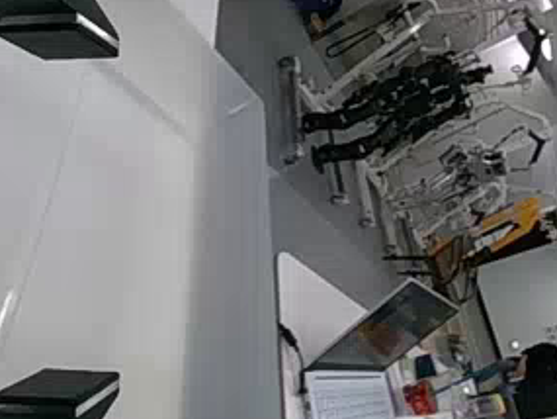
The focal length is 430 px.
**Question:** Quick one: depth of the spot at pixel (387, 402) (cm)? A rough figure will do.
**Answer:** About 91 centimetres.

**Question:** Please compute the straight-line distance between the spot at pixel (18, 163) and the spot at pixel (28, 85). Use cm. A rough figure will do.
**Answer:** Straight line: 6 centimetres.

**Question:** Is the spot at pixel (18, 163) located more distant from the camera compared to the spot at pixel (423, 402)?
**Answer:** no

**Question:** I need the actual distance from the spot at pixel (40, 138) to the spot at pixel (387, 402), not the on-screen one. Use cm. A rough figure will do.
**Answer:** Roughly 87 centimetres.

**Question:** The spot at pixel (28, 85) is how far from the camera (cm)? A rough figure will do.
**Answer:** It's about 31 centimetres away.

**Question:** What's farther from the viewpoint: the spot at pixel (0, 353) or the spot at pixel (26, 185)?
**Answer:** The spot at pixel (26, 185), it's more distant.

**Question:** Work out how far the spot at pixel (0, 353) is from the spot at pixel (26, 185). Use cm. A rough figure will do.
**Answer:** Looks like 10 centimetres.

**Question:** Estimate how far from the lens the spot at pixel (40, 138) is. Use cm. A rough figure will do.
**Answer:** That's 30 centimetres.

